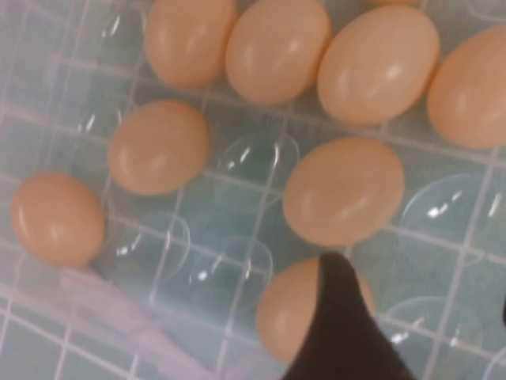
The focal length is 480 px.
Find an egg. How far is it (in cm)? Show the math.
Position in the image: (288, 317)
Endpoints: (268, 352), (307, 260)
Apparent size = √((307 − 268)² + (352 − 260)²) = 100 px
True size ≈ 4.3 cm
Depth = focal length × true size / apparent size = 480 × 4.3 / 100 = 20.6 cm
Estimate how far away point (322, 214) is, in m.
0.195
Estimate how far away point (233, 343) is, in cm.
24.9
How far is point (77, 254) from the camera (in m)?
0.236
